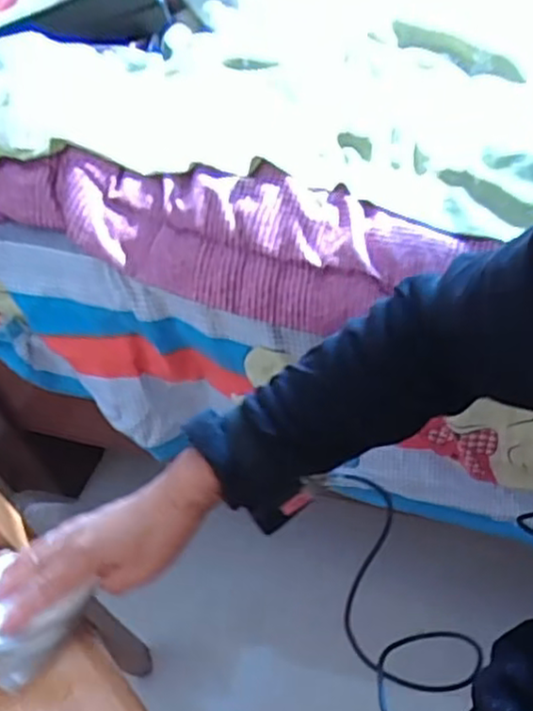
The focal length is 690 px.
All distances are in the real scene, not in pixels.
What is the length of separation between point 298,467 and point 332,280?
0.569ft

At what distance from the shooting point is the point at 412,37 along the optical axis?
2.479ft

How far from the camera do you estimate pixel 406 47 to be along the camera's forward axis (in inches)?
28.81

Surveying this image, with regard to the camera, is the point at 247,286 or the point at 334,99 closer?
the point at 247,286

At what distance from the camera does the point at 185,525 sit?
44.2 centimetres

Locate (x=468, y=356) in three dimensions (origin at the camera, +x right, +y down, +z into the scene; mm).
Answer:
(111, 4, 373)

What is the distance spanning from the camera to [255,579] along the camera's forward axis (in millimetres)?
962

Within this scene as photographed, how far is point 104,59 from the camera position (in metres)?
0.70

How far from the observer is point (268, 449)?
1.412 ft

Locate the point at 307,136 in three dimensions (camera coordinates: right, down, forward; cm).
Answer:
(4.8, -20.2, 75.5)

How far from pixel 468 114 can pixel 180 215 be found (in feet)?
1.06

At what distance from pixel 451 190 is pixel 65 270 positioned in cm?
33.7

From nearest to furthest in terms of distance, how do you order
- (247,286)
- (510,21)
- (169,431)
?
1. (247,286)
2. (169,431)
3. (510,21)

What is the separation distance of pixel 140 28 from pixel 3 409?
44.9 cm

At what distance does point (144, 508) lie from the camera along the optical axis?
451 millimetres

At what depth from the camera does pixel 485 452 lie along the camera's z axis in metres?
0.61

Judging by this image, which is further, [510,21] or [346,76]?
[510,21]

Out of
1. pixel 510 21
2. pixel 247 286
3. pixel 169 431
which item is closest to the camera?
pixel 247 286

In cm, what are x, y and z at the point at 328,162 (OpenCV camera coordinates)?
(5.8, -15.1, 63.7)

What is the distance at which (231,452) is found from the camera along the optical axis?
42.6 centimetres

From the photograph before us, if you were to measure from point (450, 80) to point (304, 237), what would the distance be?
25.9 cm

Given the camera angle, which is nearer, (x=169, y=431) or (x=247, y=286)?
(x=247, y=286)

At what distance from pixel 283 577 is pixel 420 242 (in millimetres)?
595
